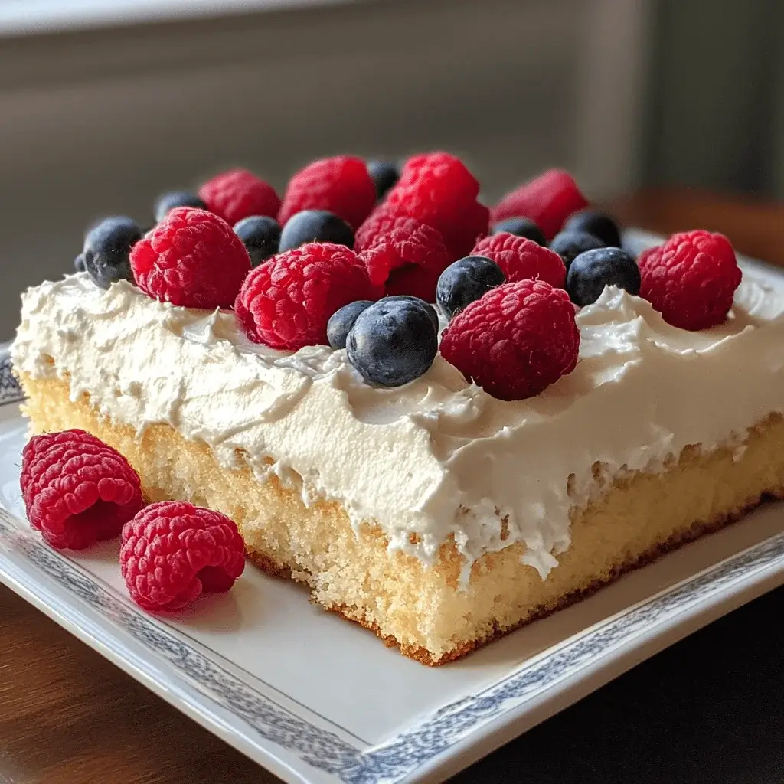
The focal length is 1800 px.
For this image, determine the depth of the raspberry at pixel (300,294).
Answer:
Along the camera's viewing axis, the raspberry at pixel (300,294) is 29.4 cm out.
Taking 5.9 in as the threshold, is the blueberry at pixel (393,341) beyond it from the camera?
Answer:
Yes
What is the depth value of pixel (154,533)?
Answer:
Relative to the camera, pixel (154,533) sits at a depth of 28.0 cm.
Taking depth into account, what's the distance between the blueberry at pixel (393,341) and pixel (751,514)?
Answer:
The actual distance between the blueberry at pixel (393,341) and pixel (751,514) is close to 8.1 cm.
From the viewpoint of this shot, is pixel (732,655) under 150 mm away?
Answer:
No
